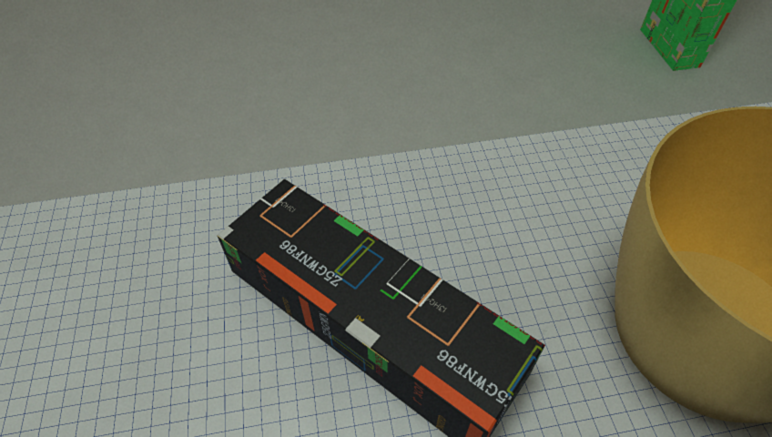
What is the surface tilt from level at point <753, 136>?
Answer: about 84 deg
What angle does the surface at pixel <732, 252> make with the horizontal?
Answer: about 73 deg
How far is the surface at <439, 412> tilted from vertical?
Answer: about 0 deg
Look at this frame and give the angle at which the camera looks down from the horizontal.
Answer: about 52 deg
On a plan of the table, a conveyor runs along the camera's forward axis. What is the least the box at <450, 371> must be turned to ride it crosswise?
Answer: about 38 deg
